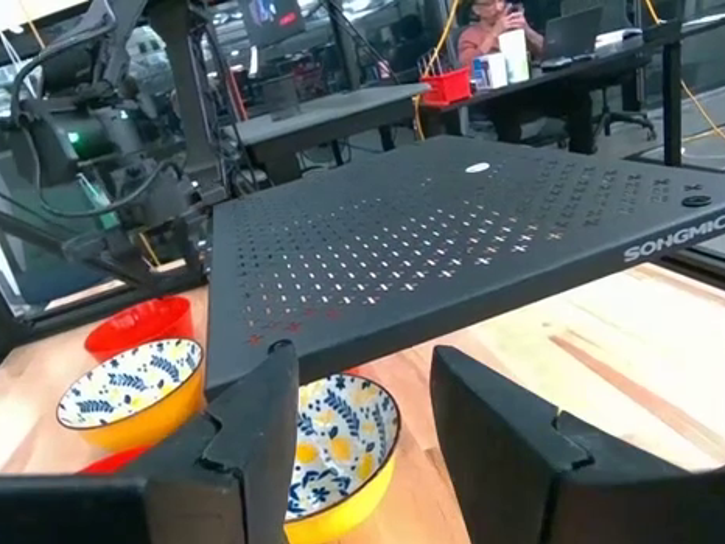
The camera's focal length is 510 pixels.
The point @ (469, 233) right of the gripper? yes
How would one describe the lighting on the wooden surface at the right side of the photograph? Very bright, nearly overexposed
Robot self-check: advance 10 cm in gripper direction; still short of the point @ (469, 233)? yes
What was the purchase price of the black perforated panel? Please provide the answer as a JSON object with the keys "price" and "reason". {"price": null, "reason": "The purchase price cannot be determined from the photo."}
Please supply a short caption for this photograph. Robot workspace with patterned bowls
How far must I push the gripper forward so the fingertips line up with the floral bowl @ (344, 443)? Roughly is fine. Tell me briefly. The floral bowl @ (344, 443): 17 cm.
